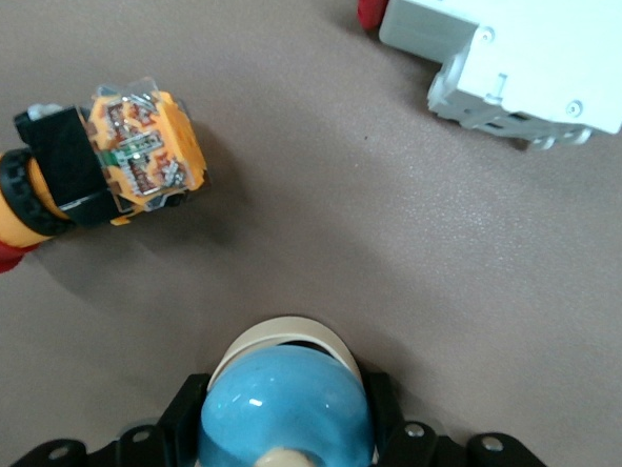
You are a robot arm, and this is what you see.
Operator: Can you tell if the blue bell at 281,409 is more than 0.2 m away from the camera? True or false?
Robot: false
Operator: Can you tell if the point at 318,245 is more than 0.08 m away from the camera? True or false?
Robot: true
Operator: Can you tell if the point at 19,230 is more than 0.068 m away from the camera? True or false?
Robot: true
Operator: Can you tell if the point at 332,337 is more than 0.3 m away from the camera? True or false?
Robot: false
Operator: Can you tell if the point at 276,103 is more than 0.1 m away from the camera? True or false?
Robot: true
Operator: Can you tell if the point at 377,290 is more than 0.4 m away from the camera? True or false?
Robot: false
